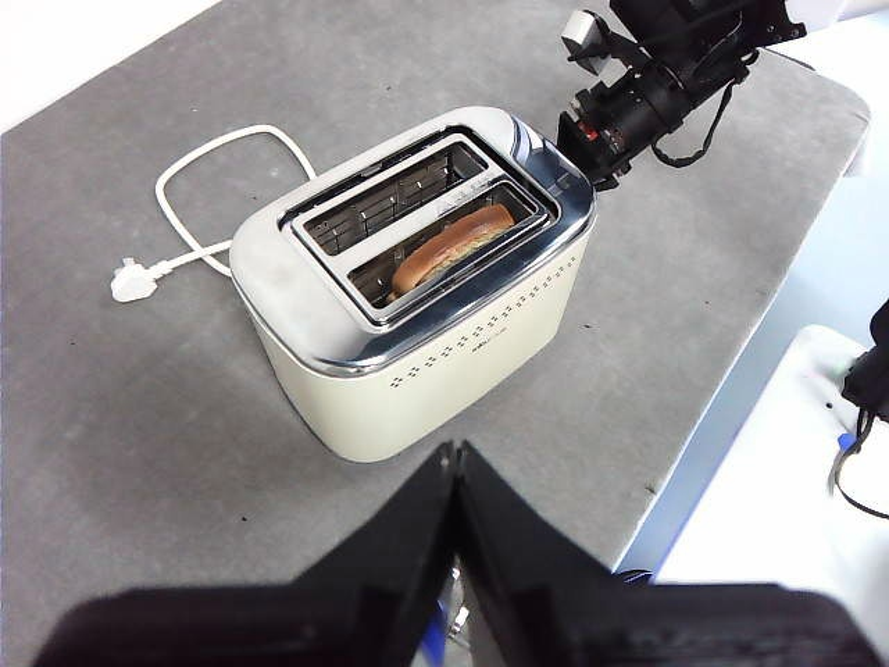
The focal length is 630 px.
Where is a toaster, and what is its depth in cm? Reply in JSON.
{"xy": [375, 367], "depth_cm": 37.4}
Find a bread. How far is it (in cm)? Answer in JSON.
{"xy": [482, 225], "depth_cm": 42.3}
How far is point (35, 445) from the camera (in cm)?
52.1
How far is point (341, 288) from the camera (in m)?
0.393
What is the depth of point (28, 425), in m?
0.529
